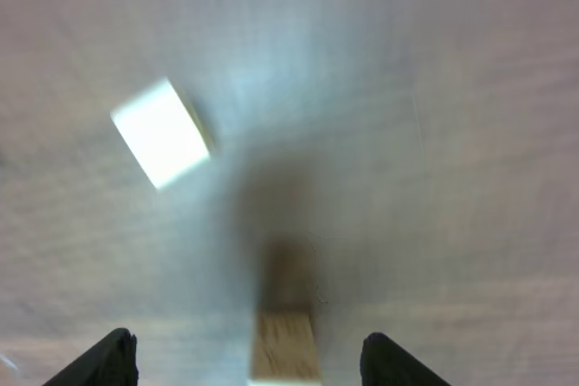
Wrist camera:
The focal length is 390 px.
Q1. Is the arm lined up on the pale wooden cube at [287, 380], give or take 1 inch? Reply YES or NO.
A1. NO

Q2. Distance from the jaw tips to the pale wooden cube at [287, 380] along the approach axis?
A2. 4.5 centimetres

